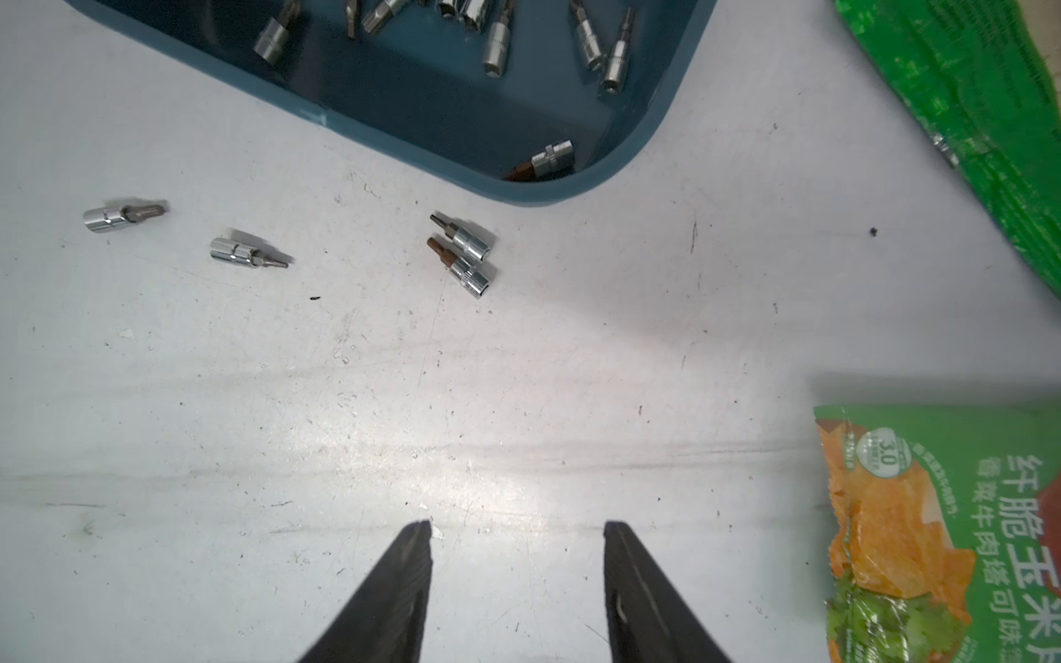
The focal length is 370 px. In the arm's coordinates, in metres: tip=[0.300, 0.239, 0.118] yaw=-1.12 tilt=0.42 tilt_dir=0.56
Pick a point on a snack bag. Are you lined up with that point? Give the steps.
Snack bag: at (945, 482)
Spot straight below the gripper: (531, 424)
Offset right in the image ~ 0.185 m
Offset up in the image ~ -0.012 m
Image right, in the arm's axes = (cos(yaw), sin(yaw)) = (cos(-1.12), sin(-1.12)) = (0.436, -0.900)
Image up, in the arm's axes = (-sin(yaw), cos(yaw)) = (0.900, 0.436)
Move = offset right * image right + offset up * image up = 0.185 * (0.436, -0.900) + (-0.012) * (0.900, 0.436) = (0.070, -0.172) m
New position = tip + move = (0.300, 0.239) + (0.070, -0.172) = (0.370, 0.067) m
Length of the move = sqrt(0.070**2 + (-0.172)**2) = 0.186 m
Lined up (within 0.02 m)? 0.186 >= 0.02, so no
